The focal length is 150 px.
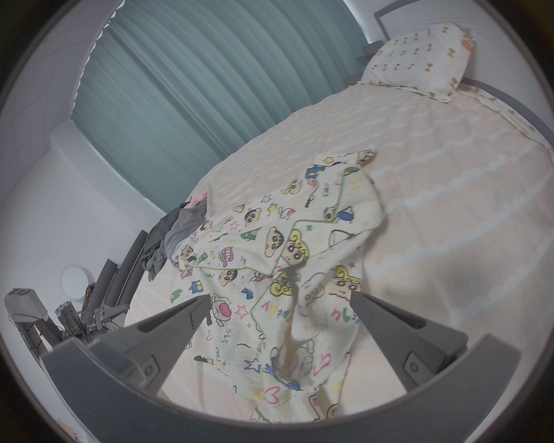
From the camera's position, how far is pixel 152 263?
57.0 cm

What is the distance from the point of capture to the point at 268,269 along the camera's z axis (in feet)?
0.745

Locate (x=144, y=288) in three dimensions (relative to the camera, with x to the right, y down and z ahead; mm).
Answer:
(-701, 350, 588)

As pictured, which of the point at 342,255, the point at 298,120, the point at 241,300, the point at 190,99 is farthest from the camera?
the point at 190,99

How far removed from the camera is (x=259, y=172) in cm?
53.5

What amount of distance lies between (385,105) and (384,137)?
236mm

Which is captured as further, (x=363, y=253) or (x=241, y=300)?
(x=241, y=300)

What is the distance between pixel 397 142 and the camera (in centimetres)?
23.4

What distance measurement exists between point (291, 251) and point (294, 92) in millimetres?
1456

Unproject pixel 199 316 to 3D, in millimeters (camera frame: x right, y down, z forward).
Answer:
(-47, 57, 75)

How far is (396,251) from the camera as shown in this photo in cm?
14.0

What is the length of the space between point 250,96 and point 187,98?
615 millimetres

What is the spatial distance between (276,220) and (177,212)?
694 mm

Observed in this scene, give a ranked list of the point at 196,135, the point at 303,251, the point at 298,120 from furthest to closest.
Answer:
the point at 196,135
the point at 298,120
the point at 303,251

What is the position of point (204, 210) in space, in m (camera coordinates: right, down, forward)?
(-0.311, -0.049, 0.610)

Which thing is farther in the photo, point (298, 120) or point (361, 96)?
point (298, 120)

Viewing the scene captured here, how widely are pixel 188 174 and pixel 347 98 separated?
1.830 m

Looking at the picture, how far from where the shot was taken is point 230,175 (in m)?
0.761

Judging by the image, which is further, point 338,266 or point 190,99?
point 190,99

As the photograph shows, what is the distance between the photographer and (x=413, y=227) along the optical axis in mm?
144

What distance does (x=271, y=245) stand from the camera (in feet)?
0.829

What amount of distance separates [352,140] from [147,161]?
2.251 meters

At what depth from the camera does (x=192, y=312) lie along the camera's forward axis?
2.69 inches
